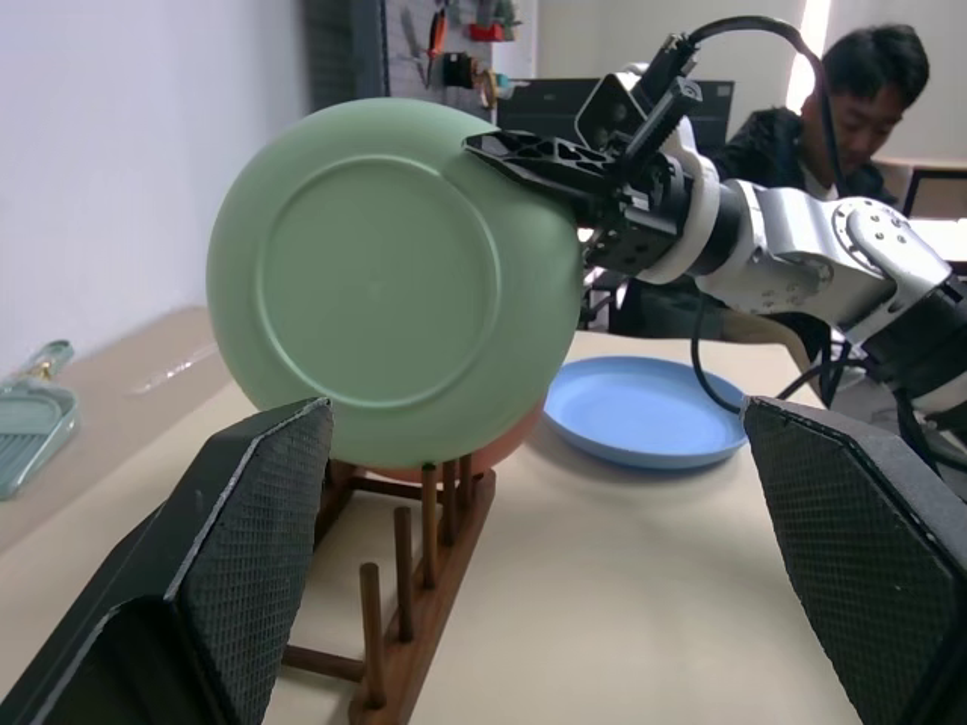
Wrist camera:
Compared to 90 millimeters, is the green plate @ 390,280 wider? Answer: Yes
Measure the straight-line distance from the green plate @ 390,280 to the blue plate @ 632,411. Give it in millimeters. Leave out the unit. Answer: 348
